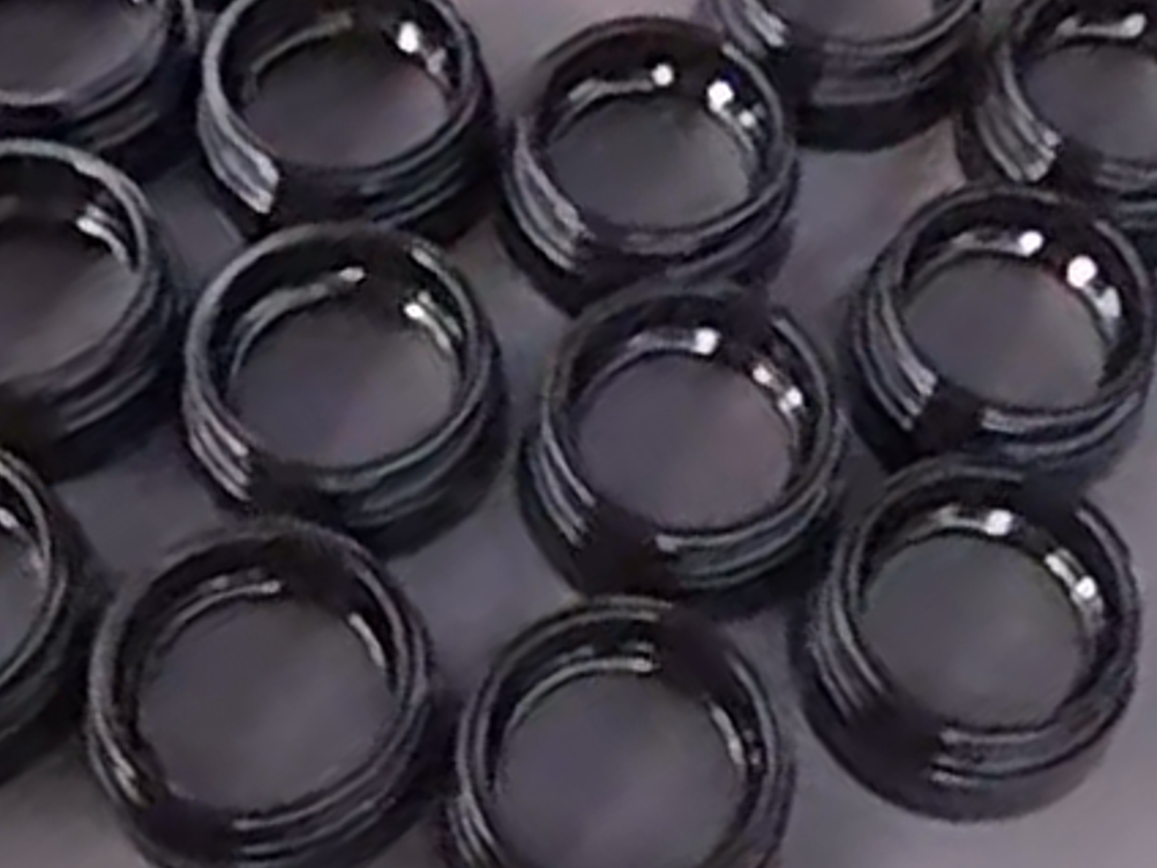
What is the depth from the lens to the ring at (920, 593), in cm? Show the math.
Edges: (960, 459), (960, 822)
True span across the line of sight ≈ 7.3 cm
Span in pixels = 822 - 459 = 363 px
Focal length ≈ 2000 px
Distance from the camera = focal length × true span / span in pixels = 2000 × 7.3 / 363 = 40.2 cm
